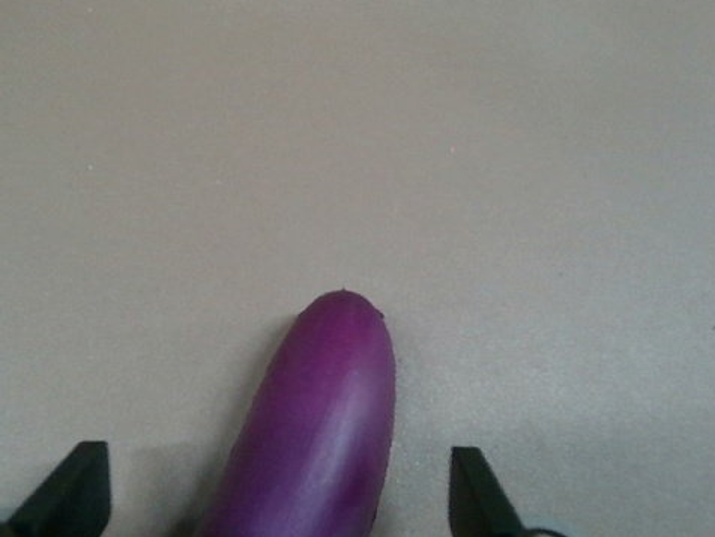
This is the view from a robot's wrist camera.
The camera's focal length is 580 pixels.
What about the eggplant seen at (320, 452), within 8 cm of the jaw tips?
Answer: Yes.
